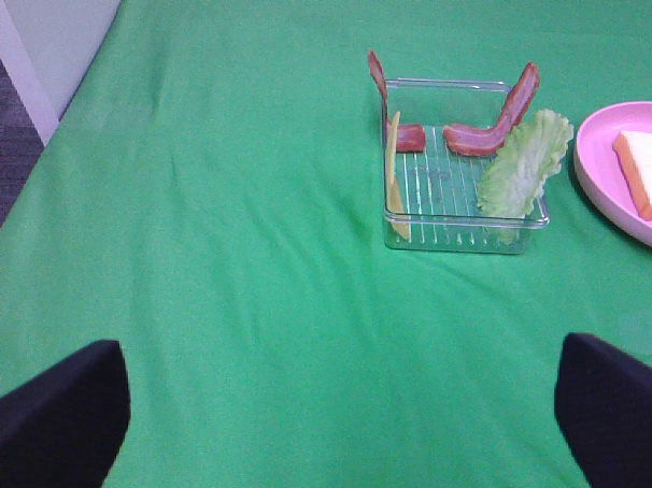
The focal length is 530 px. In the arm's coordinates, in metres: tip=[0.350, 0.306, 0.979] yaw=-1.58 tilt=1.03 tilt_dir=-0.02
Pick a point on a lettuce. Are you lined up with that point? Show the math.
Lettuce: at (532, 153)
Where the gripper would land if lowered vertically: below the picture
Error right in the picture ≈ 0.172 m
Error up in the picture ≈ 0.287 m
Picture right, in the arm's axes = (cos(yaw), sin(yaw)) = (cos(-1.58), sin(-1.58)) = (-0.009, -1.000)
Picture up, in the arm's axes = (-sin(yaw), cos(yaw)) = (1.000, -0.009)
Move = error right · picture right + error up · picture up = 0.172 · (-0.009, -1.000) + 0.287 · (1.000, -0.009) = (0.285, -0.175) m
New position = tip + move = (0.350, 0.306) + (0.285, -0.175) = (0.635, 0.131) m
Length of the move = √(0.285² + (-0.175)²) = 0.334 m
Lined up (within 0.02 m)? 0.334 ≥ 0.02, so no
